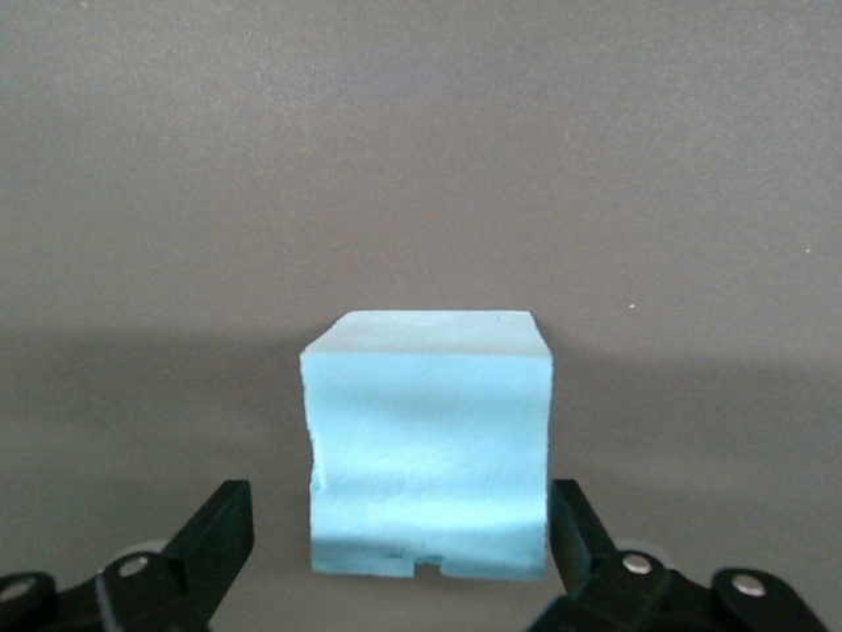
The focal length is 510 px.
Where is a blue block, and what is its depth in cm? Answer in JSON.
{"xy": [428, 402], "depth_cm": 12.3}
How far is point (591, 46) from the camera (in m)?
0.160
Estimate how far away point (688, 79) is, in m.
0.160
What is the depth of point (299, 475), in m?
0.191
